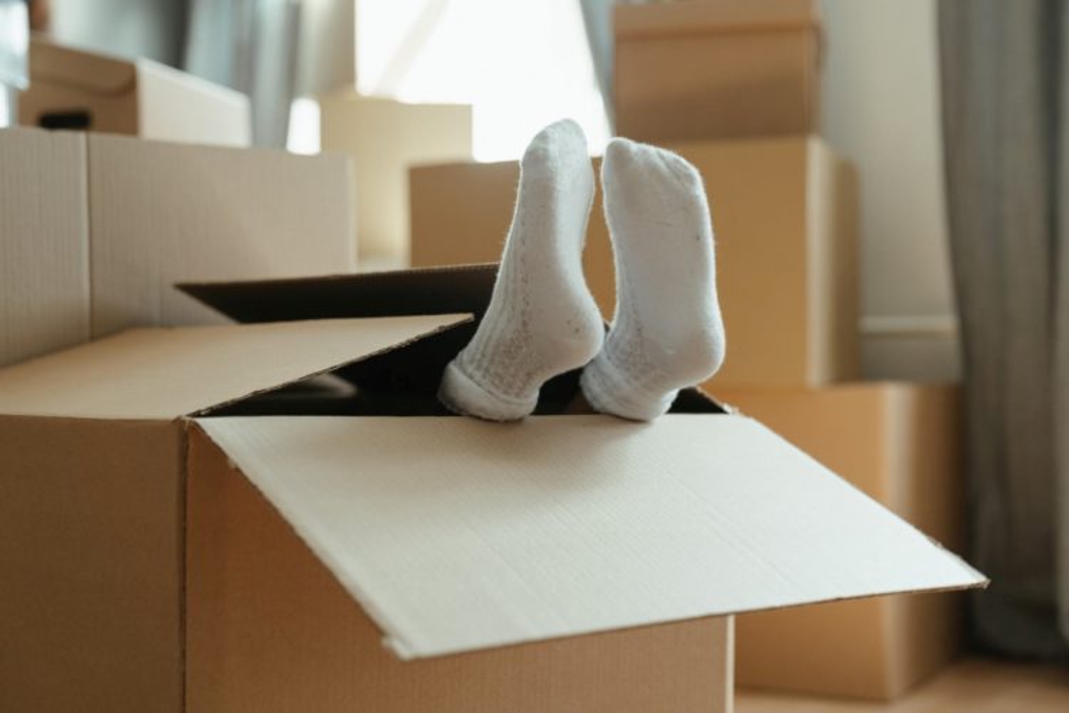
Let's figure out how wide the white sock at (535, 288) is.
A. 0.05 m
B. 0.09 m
B. 0.09 m
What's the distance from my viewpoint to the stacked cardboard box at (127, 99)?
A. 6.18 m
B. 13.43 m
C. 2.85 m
C. 2.85 m
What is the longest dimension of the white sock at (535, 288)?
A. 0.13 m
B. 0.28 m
B. 0.28 m
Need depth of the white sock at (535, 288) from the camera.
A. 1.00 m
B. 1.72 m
B. 1.72 m
